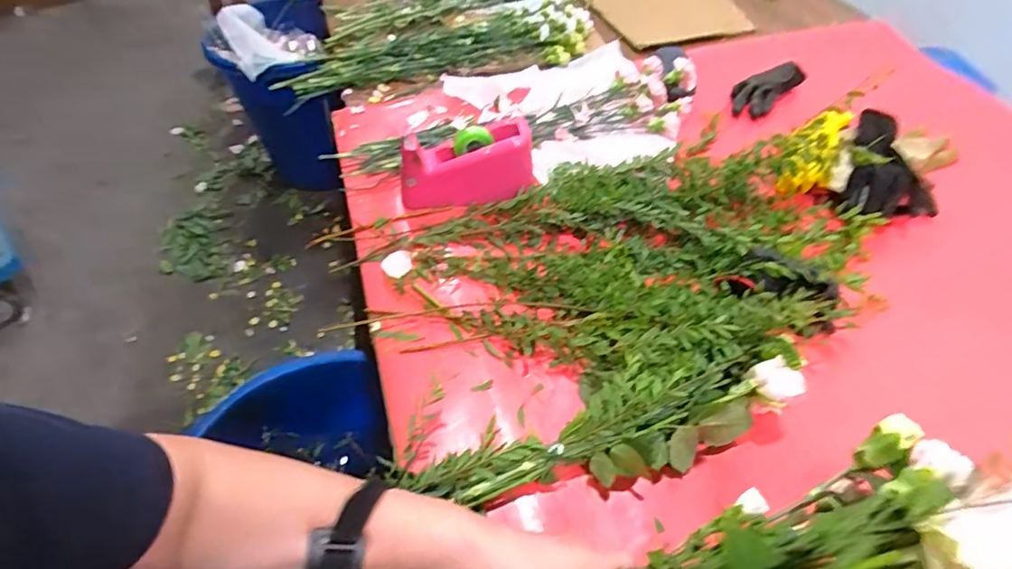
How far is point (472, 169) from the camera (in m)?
0.732
